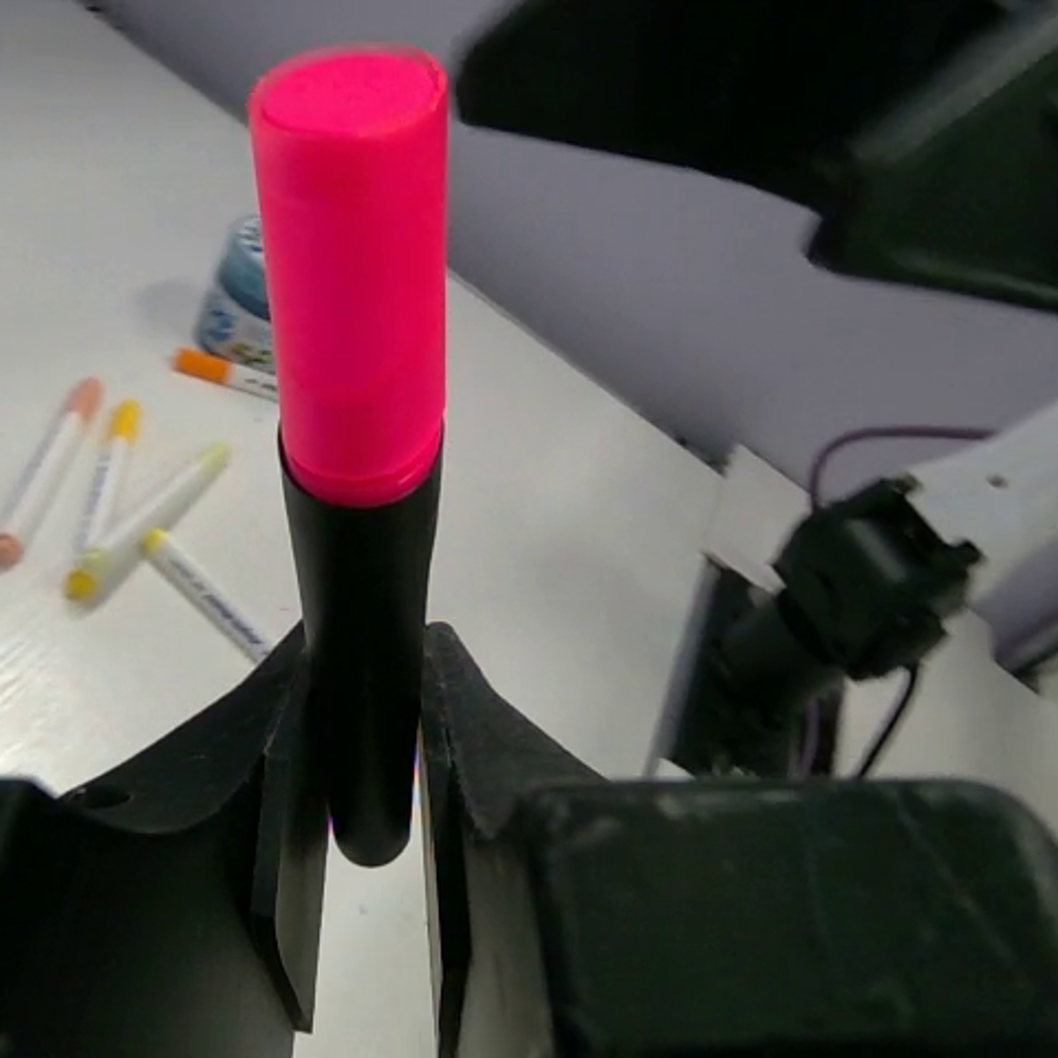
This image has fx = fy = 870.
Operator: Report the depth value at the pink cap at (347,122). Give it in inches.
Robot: 2.5 inches.
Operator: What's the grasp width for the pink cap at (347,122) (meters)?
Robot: 0.015 meters.
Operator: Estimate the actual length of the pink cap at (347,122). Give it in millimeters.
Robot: 40 millimeters.
